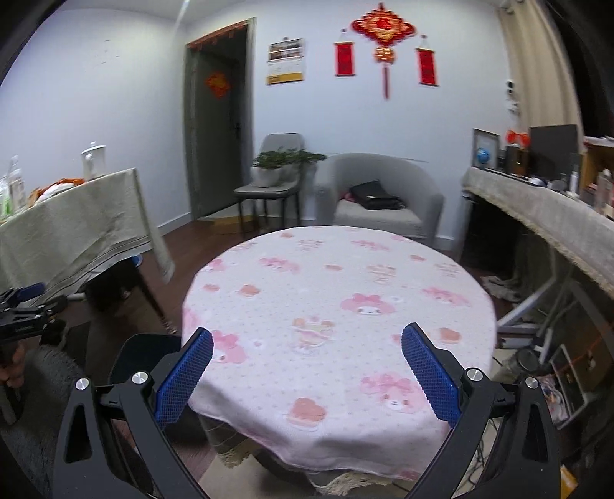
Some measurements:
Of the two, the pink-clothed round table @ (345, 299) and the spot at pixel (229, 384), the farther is the pink-clothed round table @ (345, 299).
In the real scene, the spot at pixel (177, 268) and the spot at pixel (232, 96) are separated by 2.30 meters, point to point.
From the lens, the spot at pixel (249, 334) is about 0.26 meters away.
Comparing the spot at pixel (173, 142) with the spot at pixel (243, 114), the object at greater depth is the spot at pixel (243, 114).
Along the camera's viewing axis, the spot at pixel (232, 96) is 2.35 meters out.
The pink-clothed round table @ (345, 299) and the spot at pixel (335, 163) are 1.26 meters apart.
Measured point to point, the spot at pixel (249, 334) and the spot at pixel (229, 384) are 0.07 meters apart.
